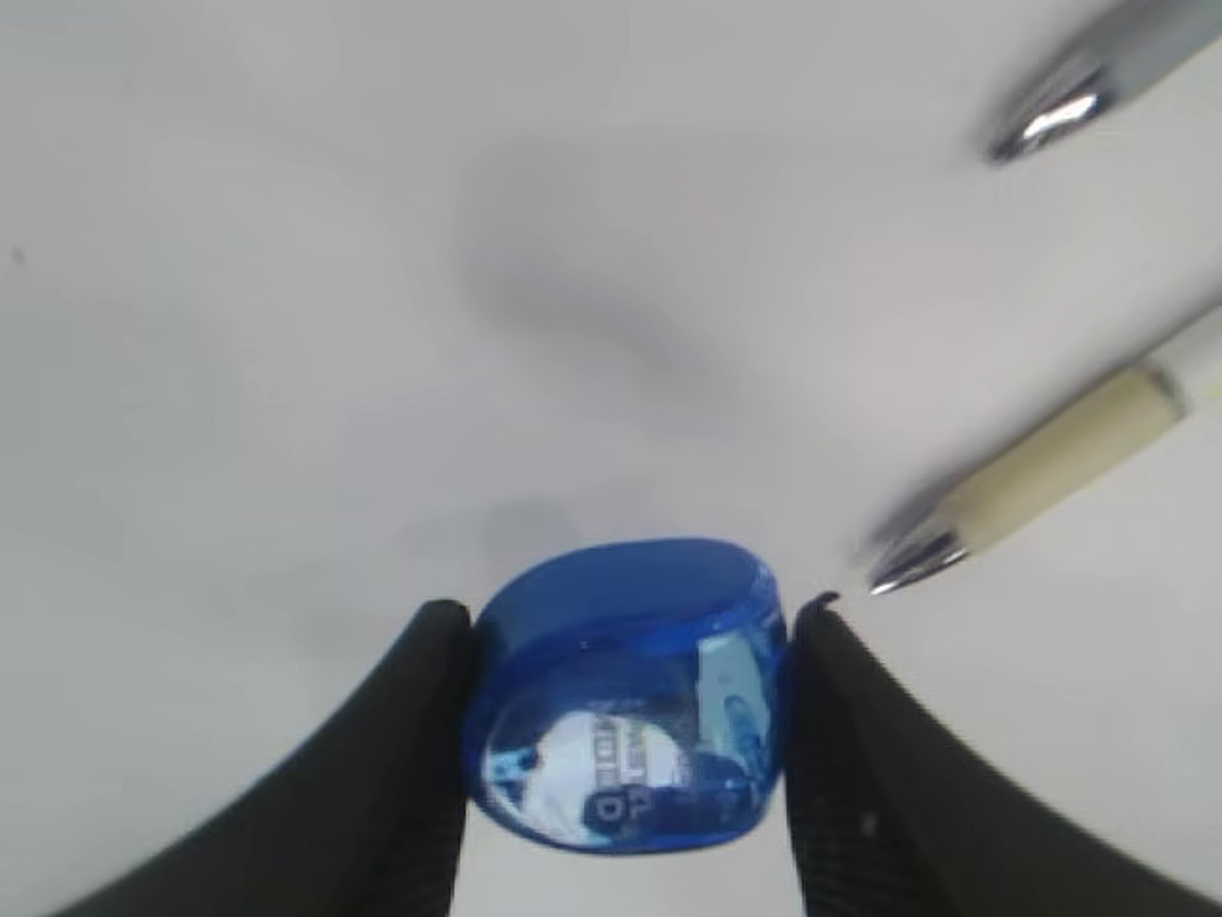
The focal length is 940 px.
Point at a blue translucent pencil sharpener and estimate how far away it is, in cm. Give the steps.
Location: (625, 730)
Opposite edges: (625, 545), (625, 853)
Span in pixels = 853 - 545 = 308 px
Actual span: about 3.5 cm
Depth = focal length * actual span / span in pixels = 940 * 3.5 / 308 = 10.7 cm
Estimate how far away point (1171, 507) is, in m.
0.18
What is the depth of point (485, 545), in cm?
16.4
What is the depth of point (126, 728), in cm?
16.8
